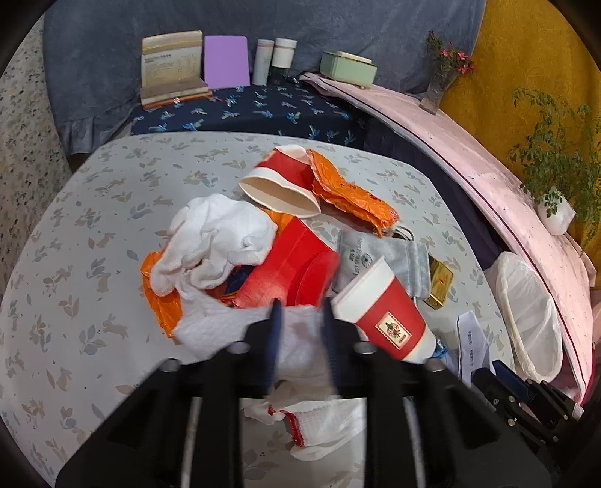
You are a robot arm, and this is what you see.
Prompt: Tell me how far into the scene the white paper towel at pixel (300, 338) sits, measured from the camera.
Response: 4.1 inches

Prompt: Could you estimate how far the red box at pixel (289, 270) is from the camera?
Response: 6.2 inches

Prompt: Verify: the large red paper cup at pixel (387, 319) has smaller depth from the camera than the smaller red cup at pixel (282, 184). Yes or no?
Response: yes

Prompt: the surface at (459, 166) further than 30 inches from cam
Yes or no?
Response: no

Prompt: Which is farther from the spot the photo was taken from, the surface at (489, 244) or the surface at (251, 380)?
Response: the surface at (489, 244)

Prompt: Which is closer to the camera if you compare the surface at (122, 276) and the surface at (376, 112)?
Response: the surface at (122, 276)

